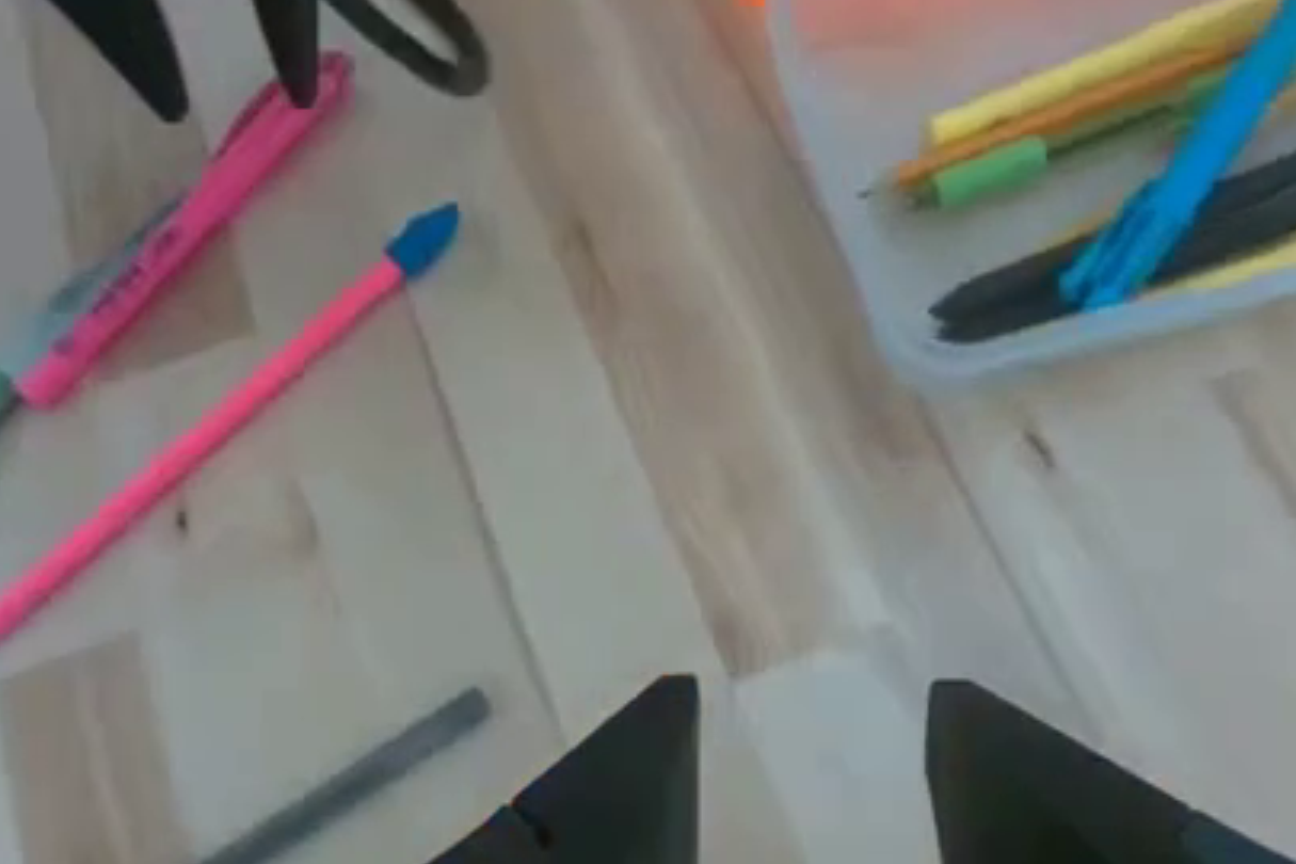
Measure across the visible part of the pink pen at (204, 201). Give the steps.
True size ≈ 13.9 cm
Opposite edges: (23, 393), (342, 56)
Size in pixels = √((342 − 23)² + (393 − 56)²) = 464 px
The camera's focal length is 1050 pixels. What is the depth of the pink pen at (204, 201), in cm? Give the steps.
Depth = focal length × true size ÷ size in pixels = 1050 × 13.9 ÷ 464 = 31.5 cm
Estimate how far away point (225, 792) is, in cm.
25.8
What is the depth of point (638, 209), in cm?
31.1
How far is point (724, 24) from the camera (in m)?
0.333
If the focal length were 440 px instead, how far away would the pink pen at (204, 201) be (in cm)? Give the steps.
Depth = focal length × true size ÷ size in pixels = 440 × 13.9 ÷ 464 = 13.2 cm
